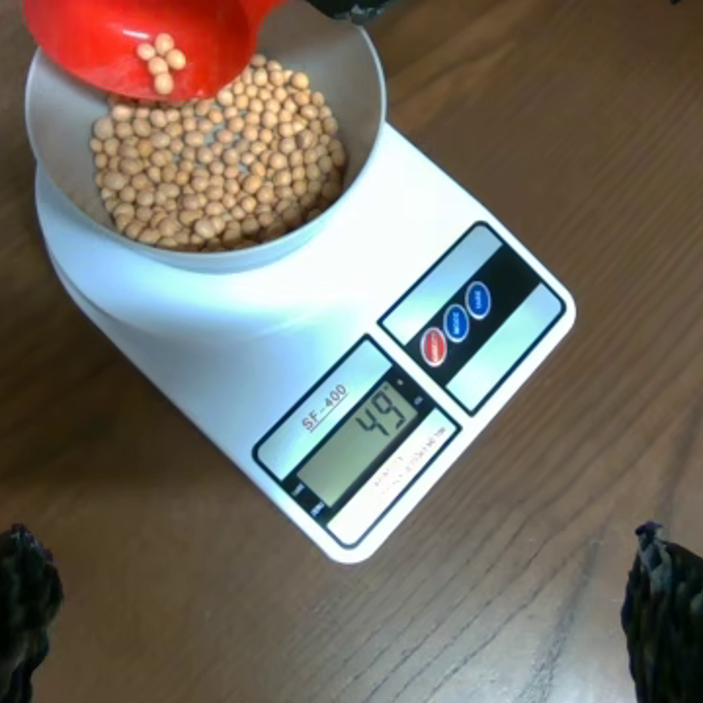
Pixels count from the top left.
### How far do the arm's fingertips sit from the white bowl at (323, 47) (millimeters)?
210 millimeters

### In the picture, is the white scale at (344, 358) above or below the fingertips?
above

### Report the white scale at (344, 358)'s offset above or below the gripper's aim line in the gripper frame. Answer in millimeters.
down 43 millimeters

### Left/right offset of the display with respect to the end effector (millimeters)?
right 12 millimeters

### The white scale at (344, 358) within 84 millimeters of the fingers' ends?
no

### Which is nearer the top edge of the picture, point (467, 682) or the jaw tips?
the jaw tips

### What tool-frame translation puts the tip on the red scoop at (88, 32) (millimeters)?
left 77 millimeters, up 75 millimeters and forward 142 millimeters

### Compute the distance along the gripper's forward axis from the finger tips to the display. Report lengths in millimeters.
146 millimeters

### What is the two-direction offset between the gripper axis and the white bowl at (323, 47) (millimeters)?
left 9 millimeters and up 70 millimeters

